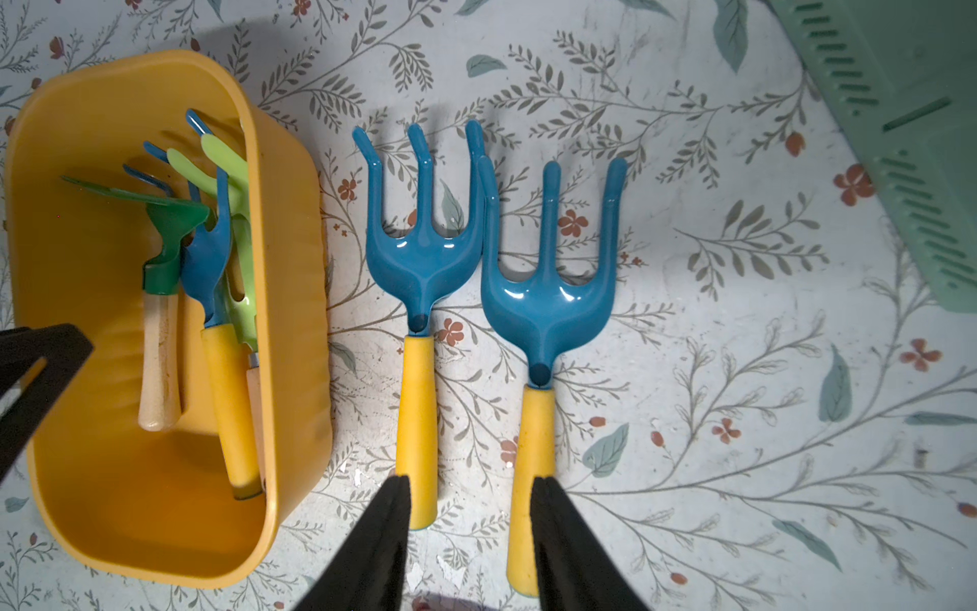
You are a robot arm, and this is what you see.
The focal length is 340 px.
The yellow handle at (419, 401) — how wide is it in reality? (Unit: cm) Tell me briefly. I'd say 2.3 centimetres.
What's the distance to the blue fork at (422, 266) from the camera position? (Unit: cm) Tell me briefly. I'd say 20.4 centimetres.
